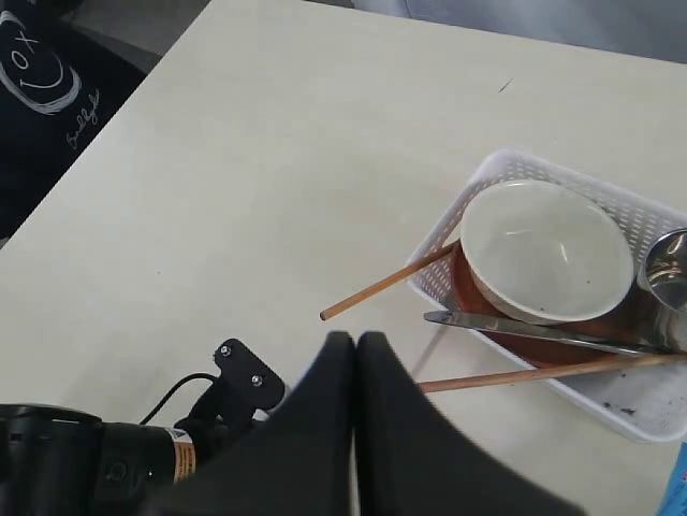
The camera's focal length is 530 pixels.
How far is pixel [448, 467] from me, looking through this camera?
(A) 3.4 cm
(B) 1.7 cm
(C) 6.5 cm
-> C
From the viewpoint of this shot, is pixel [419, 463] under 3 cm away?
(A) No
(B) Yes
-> A
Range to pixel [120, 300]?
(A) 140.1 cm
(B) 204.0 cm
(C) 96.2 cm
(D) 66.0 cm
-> D
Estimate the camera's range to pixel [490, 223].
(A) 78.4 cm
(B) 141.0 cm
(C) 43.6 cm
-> C
